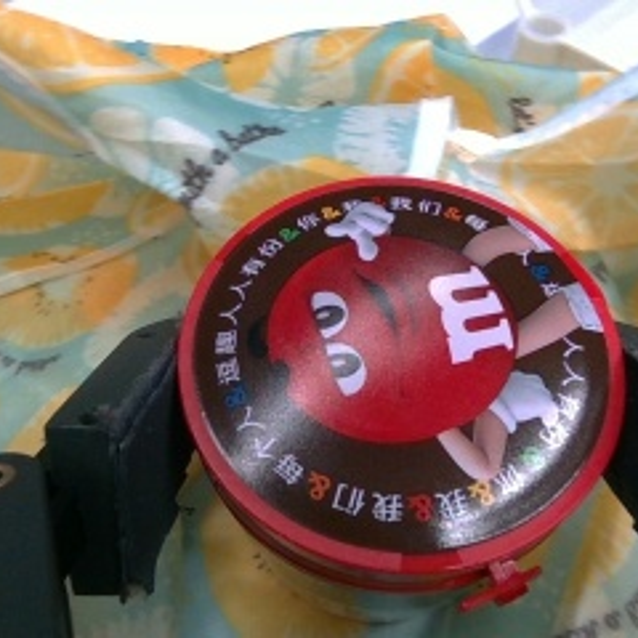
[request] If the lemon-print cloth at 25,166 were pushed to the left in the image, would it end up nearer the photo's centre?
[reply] no
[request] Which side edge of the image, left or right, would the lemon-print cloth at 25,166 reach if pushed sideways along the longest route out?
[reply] right
